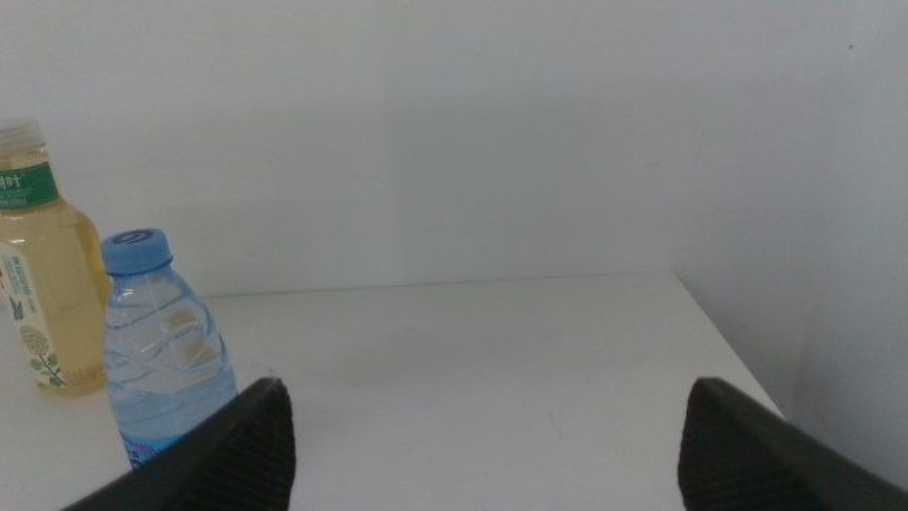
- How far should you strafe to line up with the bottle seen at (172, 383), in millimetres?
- 155mm to the left, more or less.
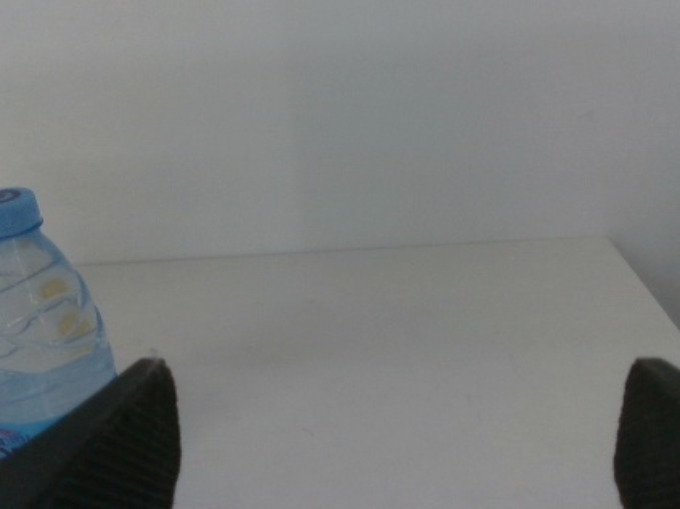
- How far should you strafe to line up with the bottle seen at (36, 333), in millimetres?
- 156mm to the left, more or less.
